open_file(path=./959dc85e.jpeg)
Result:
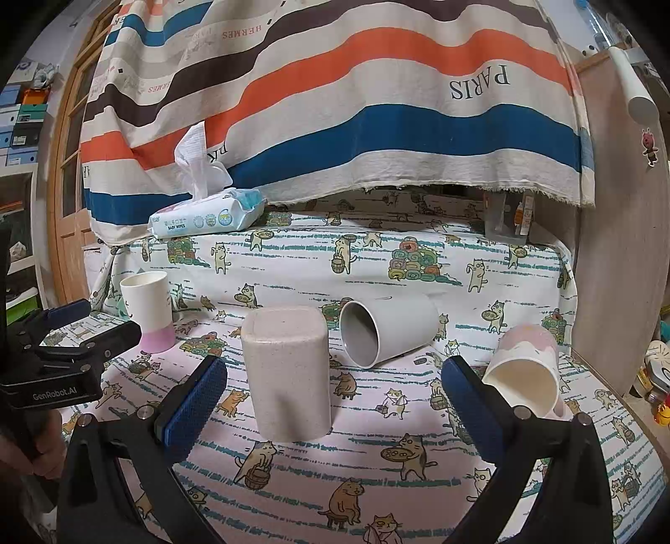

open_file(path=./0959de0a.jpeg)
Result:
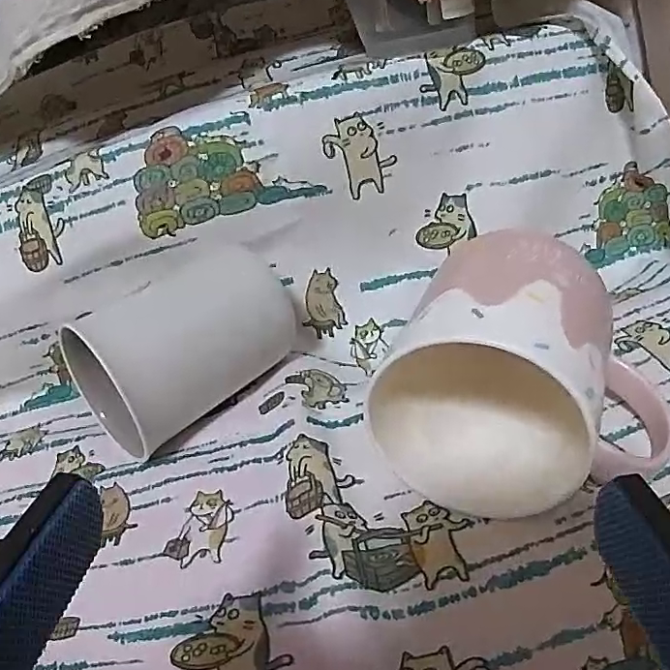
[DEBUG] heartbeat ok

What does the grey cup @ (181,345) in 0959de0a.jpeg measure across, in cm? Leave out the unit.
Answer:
7.2
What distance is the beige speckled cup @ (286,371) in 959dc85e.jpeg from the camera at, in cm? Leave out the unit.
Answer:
17.0
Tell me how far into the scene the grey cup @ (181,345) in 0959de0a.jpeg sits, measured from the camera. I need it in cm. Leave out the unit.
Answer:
27.9
